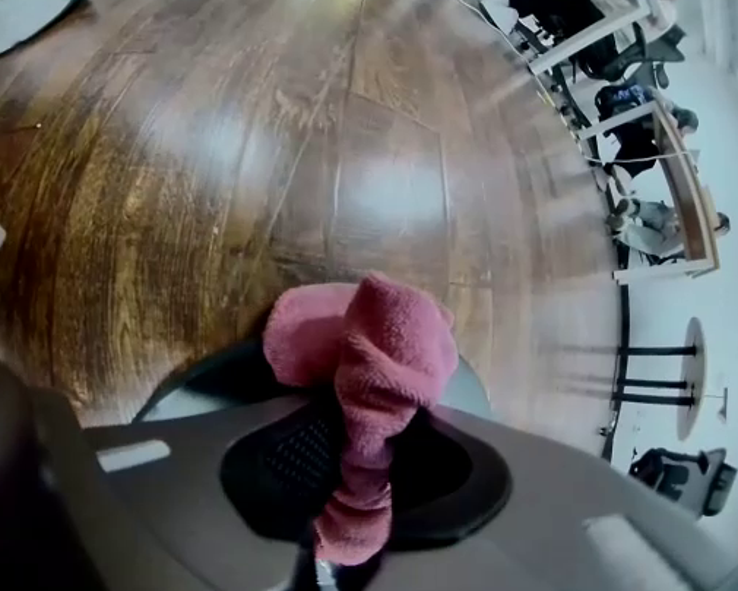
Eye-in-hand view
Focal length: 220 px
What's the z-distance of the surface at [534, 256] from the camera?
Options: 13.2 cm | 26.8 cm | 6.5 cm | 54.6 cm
26.8 cm
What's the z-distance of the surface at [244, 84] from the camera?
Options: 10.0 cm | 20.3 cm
10.0 cm
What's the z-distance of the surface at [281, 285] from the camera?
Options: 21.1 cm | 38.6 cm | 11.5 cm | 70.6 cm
11.5 cm
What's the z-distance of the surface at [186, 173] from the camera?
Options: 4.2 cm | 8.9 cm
8.9 cm
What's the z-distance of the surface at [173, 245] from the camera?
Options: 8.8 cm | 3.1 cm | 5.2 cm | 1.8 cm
8.8 cm
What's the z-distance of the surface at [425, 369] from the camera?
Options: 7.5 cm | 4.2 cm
7.5 cm
